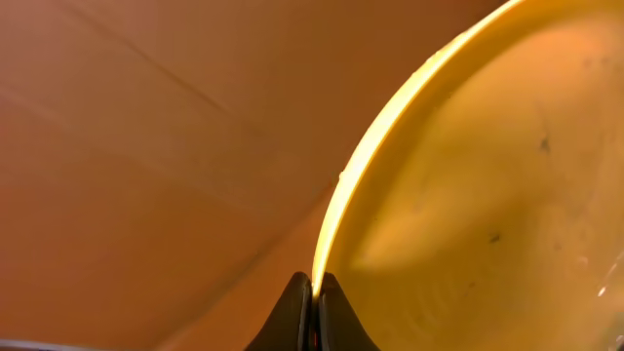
Based on this photo, what's the distance between the spot at pixel [304, 313] and the spot at pixel [411, 206]?
[A] 1.3 inches
[B] 0.5 inches
[C] 2.0 inches
[D] 0.8 inches

C

Figure out whether the spot at pixel [213, 256] or the spot at pixel [119, 21] is nearer the camera.
[A] the spot at pixel [119, 21]
[B] the spot at pixel [213, 256]

A

The spot at pixel [80, 253] vs the spot at pixel [411, 206]: how much deeper into the scene is the first?
[A] 32.5 inches
[B] 18.5 inches

B

